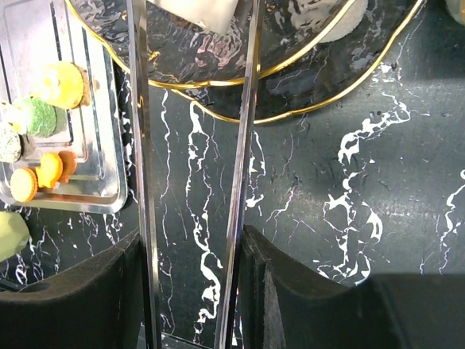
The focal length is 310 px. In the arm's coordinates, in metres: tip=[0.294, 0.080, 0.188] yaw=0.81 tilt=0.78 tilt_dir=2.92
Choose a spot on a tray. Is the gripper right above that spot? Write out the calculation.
Tray: pixel (9, 37)
Where the gripper would land: (279, 174)
Error right in the image ~ -0.358 m
Error up in the image ~ 0.152 m
Image right, in the arm's axes = (cos(yaw), sin(yaw)) = (cos(0.81), sin(0.81)) = (0.689, 0.724)
Image up, in the arm's axes = (-sin(yaw), cos(yaw)) = (-0.724, 0.689)
Move = error right * image right + error up * image up = -0.358 * (0.689, 0.724) + 0.152 * (-0.724, 0.689) = (-0.357, -0.154) m
New position = tip + move = (0.294, 0.080) + (-0.357, -0.154) = (-0.063, -0.074) m
Distance to move = sqrt((-0.357)**2 + (-0.154)**2) = 0.389 m
Lined up (within 0.02 m)? 0.389 >= 0.02, so no
